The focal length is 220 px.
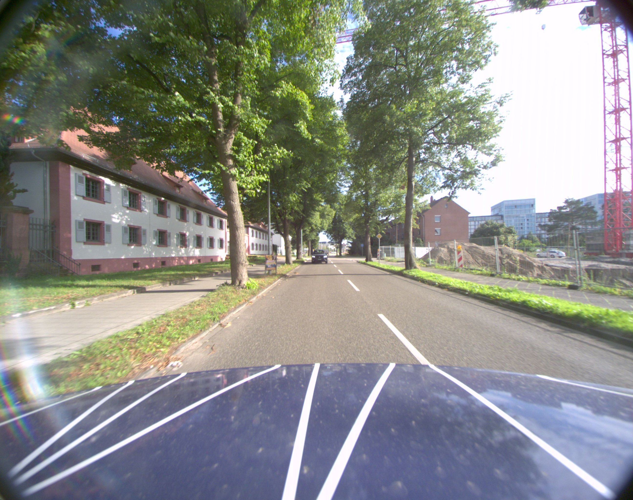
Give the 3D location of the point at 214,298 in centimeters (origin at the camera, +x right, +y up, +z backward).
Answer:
(-325, -145, -698)

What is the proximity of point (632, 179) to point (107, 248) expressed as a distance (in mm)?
65569

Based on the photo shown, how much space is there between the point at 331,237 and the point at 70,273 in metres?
66.6

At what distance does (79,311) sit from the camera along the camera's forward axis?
5.73 m

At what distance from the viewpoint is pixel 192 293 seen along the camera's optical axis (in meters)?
8.18

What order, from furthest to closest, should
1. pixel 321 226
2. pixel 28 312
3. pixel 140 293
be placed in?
pixel 321 226 → pixel 140 293 → pixel 28 312

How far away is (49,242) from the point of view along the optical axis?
13.0 m

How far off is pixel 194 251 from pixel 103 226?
36.9 ft

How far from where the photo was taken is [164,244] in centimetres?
2188

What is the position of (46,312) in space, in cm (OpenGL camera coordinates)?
(-640, -142, -524)

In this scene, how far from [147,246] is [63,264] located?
658cm

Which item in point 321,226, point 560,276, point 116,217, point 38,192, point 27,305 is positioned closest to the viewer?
point 27,305

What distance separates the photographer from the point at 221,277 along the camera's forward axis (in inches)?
514

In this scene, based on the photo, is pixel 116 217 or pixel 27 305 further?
pixel 116 217

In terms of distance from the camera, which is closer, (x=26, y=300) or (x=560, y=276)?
(x=26, y=300)

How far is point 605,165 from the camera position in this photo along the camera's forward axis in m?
35.2

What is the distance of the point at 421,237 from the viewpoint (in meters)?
48.8

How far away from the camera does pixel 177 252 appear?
23603mm

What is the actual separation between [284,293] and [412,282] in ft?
21.4

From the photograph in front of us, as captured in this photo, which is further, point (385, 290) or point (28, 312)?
point (385, 290)

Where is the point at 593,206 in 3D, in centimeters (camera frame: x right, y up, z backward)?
(7791, 1288, -6286)

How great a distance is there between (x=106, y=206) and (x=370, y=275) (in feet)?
62.7

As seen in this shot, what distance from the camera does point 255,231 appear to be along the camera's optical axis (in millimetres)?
51835
